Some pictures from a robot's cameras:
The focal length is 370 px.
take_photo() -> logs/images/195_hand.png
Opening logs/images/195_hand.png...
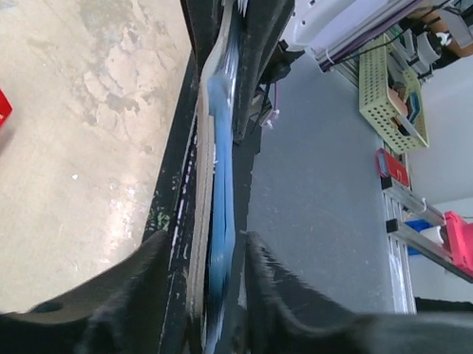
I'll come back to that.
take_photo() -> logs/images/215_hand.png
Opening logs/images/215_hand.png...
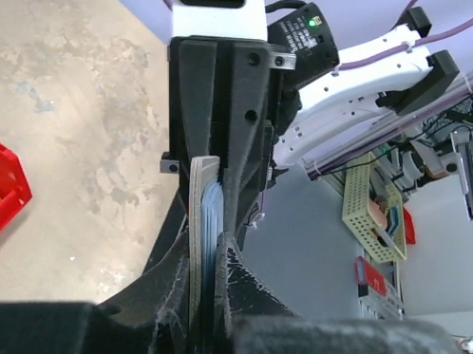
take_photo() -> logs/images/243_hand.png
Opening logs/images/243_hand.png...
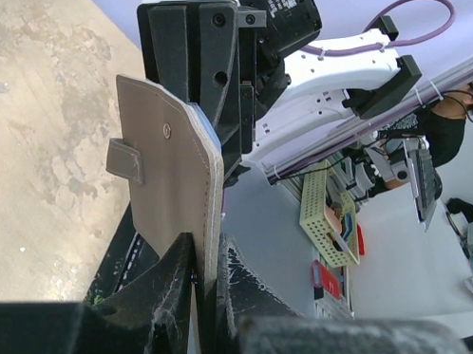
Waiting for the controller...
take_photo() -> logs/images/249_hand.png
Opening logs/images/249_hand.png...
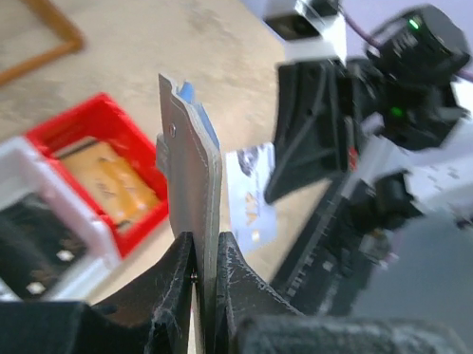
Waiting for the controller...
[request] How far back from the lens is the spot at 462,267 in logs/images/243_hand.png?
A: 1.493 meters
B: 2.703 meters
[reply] B
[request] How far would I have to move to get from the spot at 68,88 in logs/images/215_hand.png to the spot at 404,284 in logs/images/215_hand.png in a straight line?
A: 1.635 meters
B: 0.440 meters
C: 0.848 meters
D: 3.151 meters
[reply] D
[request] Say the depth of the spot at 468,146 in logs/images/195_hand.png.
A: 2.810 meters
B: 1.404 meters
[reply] A
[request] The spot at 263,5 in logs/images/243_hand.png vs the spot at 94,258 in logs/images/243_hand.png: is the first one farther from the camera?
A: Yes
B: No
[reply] B
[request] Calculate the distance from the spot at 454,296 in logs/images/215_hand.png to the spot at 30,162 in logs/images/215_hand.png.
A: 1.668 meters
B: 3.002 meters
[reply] B
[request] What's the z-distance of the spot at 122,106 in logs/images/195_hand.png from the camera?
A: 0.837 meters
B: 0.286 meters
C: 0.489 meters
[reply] C
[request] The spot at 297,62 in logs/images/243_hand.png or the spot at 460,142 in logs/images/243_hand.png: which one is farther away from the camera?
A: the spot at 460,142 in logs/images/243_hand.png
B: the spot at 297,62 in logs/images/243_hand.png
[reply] A
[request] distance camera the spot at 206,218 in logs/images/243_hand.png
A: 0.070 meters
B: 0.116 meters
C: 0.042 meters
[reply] B
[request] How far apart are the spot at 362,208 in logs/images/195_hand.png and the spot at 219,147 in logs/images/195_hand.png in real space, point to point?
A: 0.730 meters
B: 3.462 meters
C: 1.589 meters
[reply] A
